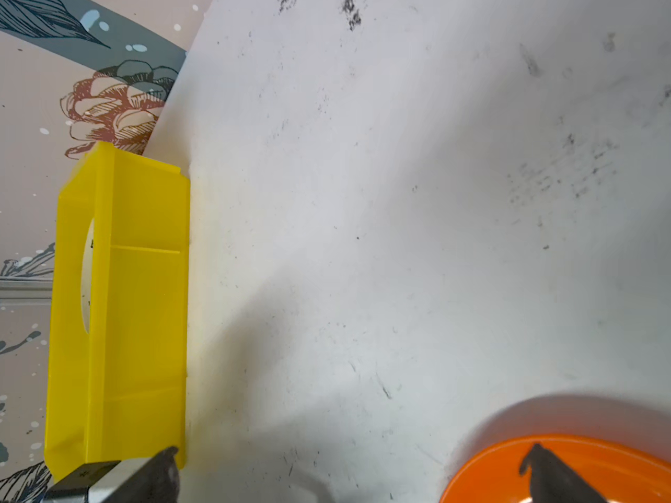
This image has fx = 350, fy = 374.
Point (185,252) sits 44.3 centimeters from the camera.
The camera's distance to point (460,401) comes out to 18.8 centimeters.
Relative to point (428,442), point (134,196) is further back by 20.7 centimeters.
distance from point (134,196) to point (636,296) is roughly 44.4 centimeters
